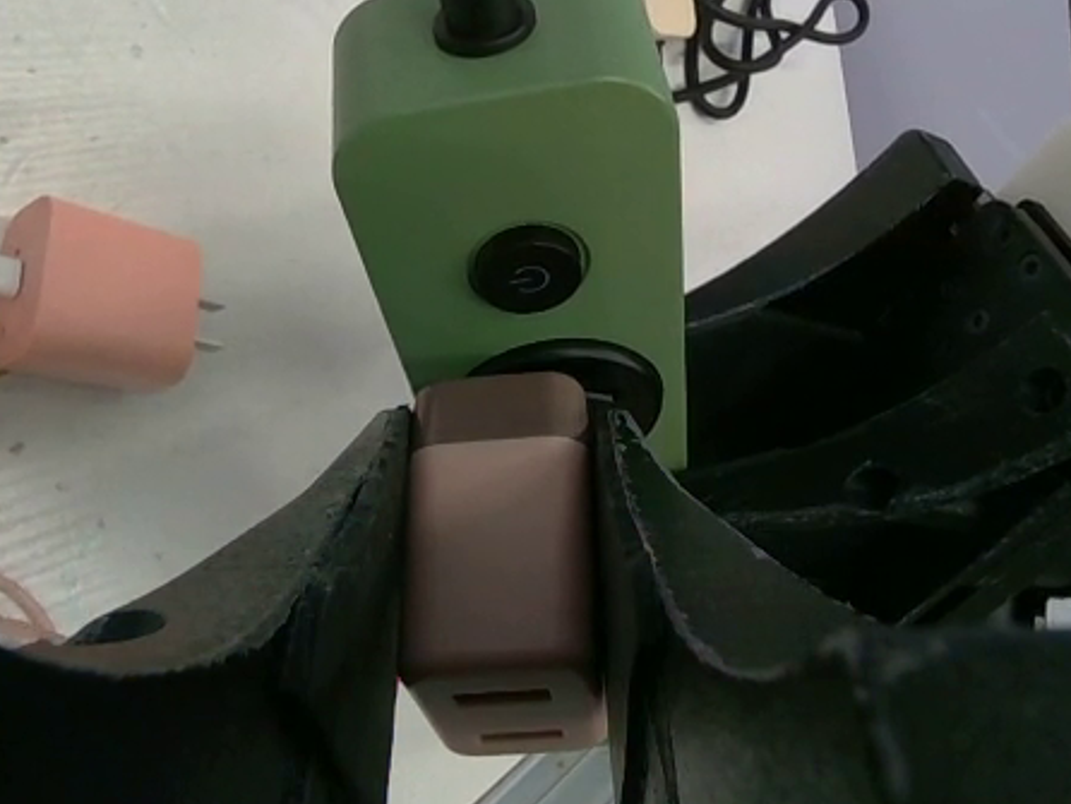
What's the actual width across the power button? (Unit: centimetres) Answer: 1.6cm
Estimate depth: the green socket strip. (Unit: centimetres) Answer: 12.1cm
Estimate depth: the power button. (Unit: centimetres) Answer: 13.1cm
